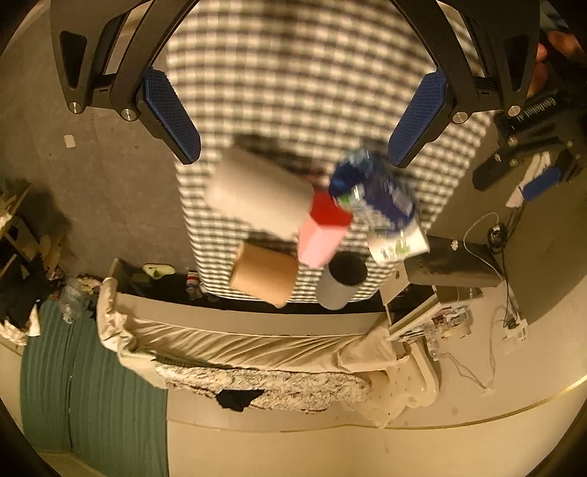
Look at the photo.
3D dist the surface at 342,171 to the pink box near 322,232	0.073 m
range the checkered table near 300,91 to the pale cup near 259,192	0.109 m
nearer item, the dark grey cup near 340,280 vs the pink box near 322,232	the pink box
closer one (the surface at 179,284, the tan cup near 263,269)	the tan cup near 263,269
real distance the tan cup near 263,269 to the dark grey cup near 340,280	0.131 m
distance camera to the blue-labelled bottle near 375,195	0.210 m
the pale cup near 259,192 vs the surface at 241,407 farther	the surface at 241,407
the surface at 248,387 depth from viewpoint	1.083 m
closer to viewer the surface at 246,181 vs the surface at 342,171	the surface at 246,181
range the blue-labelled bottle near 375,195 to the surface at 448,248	0.710 m
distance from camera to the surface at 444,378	0.940 m
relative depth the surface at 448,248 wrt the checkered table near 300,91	0.513 m
